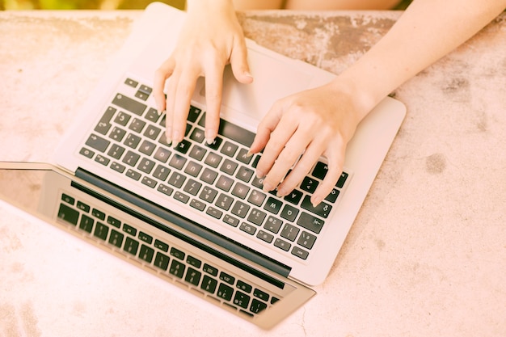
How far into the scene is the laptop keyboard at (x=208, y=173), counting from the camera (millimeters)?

730 mm.

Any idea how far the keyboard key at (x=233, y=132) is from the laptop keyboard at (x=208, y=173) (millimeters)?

58 mm.

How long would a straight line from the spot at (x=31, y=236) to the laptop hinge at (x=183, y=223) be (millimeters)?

175 mm.

